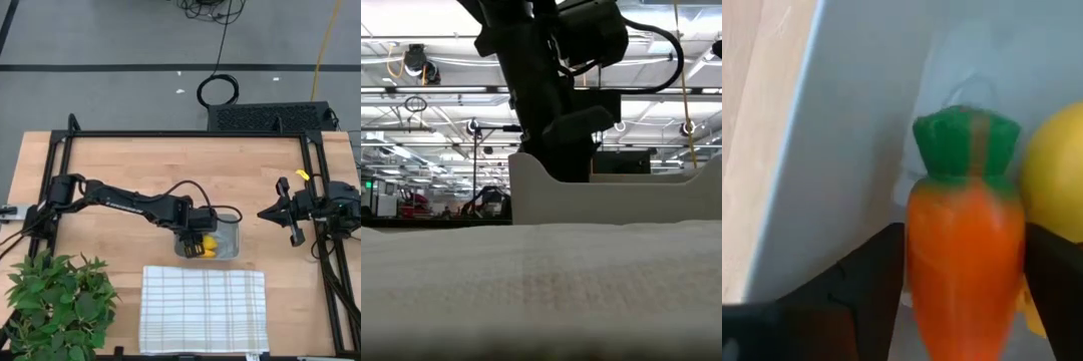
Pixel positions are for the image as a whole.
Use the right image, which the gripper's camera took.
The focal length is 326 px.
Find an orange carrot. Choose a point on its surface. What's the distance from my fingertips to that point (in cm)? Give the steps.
Where the fingertips would meet: at (966, 240), depth ≈ 11.0 cm
Orange carrot: at (963, 266), depth ≈ 8.6 cm
Ahead = object depth − fingertip depth = 8.6 − 11.0 = -2.4 cm
Right of the fingertips ≈ -0.3 cm
Down from the fingertips ≈ 0.3 cm
Straight-line distance = √(ahead² + right² + down²) = √((-2.4)² + (-0.3)² + 0.3²) = 2.4 cm
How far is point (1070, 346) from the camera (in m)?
0.076
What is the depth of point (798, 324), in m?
0.039
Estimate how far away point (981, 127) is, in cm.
9.0
